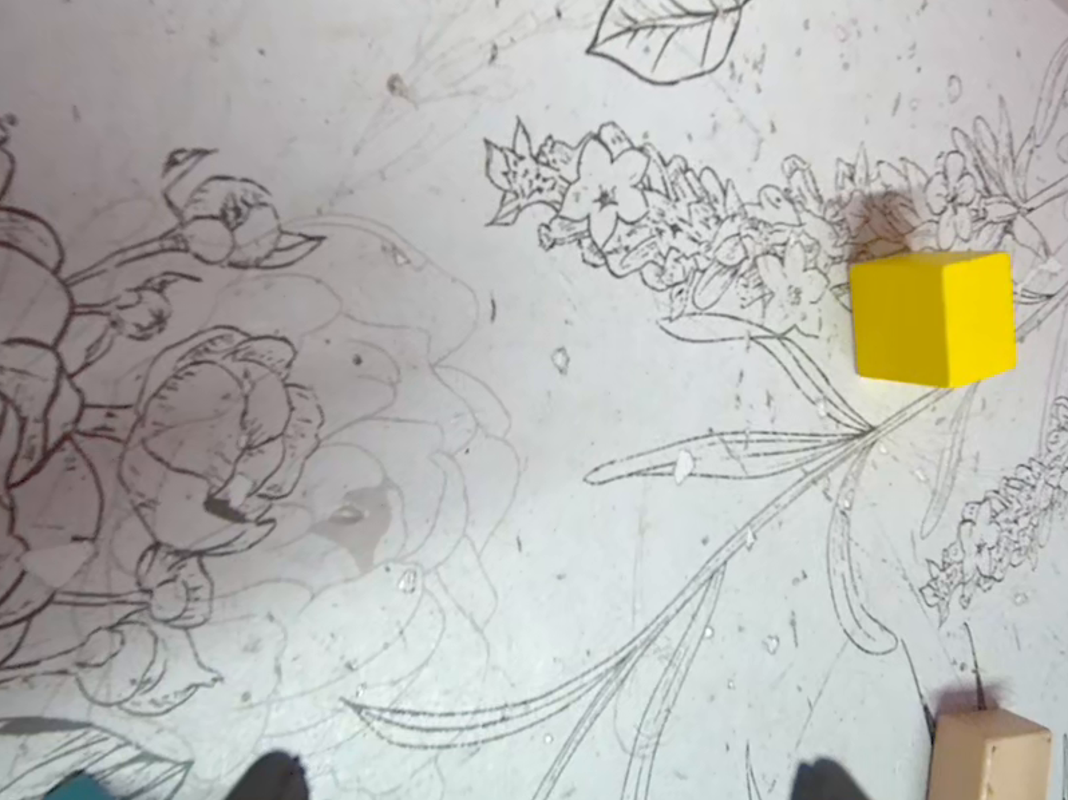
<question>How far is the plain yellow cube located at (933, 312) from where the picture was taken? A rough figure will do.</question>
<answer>8 inches</answer>
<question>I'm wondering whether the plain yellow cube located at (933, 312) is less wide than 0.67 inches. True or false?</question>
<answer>false</answer>
